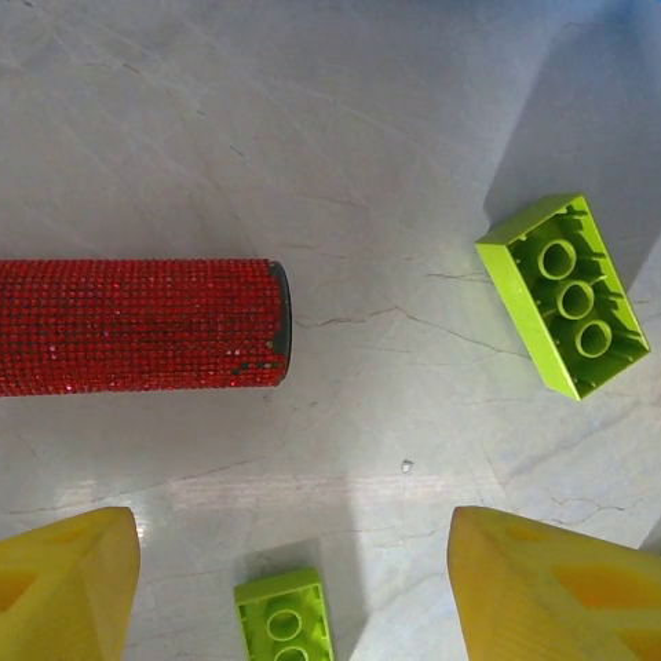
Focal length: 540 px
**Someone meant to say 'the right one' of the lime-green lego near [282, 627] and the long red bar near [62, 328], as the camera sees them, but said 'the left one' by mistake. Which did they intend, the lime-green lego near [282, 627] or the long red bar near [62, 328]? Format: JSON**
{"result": "the lime-green lego"}

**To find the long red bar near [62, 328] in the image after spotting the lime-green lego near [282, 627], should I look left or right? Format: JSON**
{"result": "left"}

